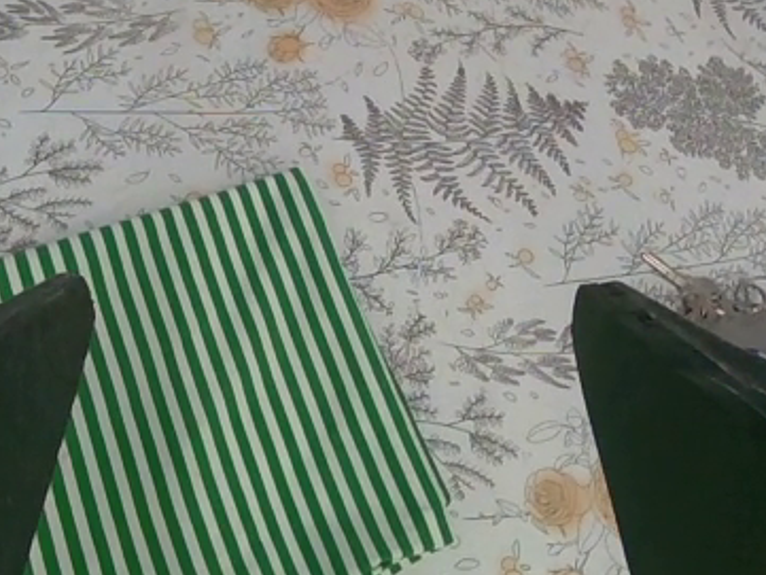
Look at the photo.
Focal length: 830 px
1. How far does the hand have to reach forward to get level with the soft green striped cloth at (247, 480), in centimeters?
~5.0 centimeters
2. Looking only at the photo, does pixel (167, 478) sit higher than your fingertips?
no
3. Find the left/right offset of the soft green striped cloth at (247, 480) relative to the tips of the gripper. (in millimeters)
left: 39 millimeters
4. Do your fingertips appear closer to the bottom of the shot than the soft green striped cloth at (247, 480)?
no
